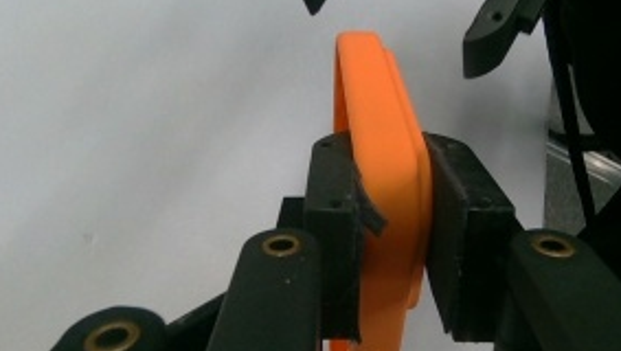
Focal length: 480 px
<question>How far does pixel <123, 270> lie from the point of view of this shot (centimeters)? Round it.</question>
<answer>23 cm</answer>
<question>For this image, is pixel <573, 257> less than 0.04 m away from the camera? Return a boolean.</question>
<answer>false</answer>
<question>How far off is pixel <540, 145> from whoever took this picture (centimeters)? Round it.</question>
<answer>36 cm</answer>
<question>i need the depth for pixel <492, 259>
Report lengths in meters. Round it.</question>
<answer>0.08 m</answer>
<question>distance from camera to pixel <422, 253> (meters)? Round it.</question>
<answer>0.09 m</answer>
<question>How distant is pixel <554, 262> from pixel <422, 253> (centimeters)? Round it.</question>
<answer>3 cm</answer>
